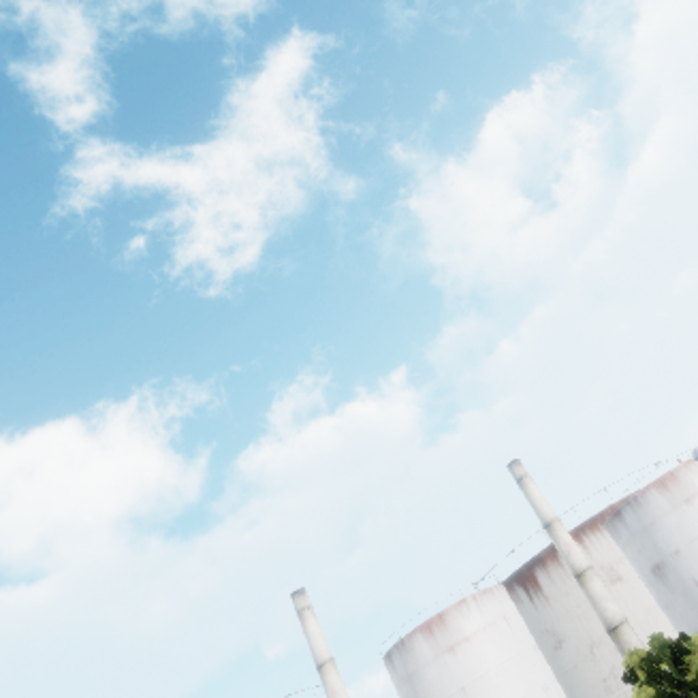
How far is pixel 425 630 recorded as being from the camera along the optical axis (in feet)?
211

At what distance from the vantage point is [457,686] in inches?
2441

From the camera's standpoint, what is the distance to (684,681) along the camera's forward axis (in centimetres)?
3566

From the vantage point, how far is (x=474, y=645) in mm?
63021

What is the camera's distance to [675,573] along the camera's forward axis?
210 ft

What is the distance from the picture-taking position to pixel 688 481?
6481cm

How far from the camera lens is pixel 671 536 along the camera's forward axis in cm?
6413

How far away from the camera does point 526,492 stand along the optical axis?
68.4m

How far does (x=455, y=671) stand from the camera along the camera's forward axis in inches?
2457
